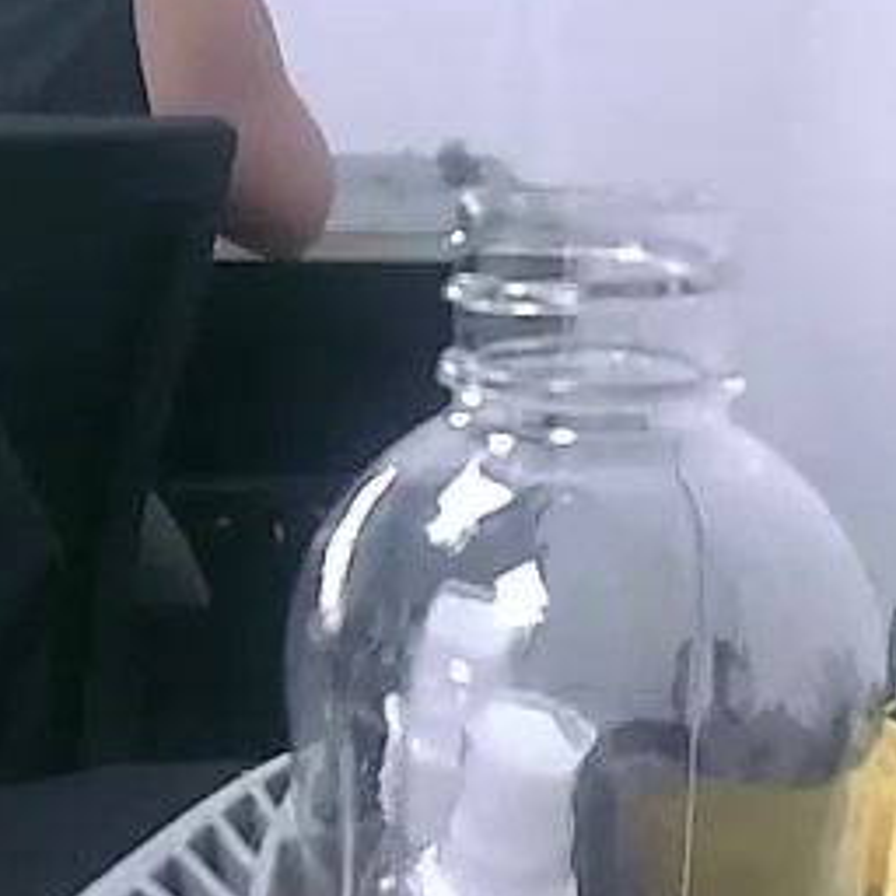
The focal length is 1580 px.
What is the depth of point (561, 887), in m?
0.11
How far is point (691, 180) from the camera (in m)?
1.68
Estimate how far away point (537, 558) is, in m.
0.11
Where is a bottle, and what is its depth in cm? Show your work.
Pixel: (586, 645)
Edge pixels: (295, 773), (852, 773)
Span in the image = 852 - 295 = 557 px
True span ~ 3.9 cm
Distance = focal length * true span / span in the image = 1580 * 3.9 / 557 = 11.1 cm
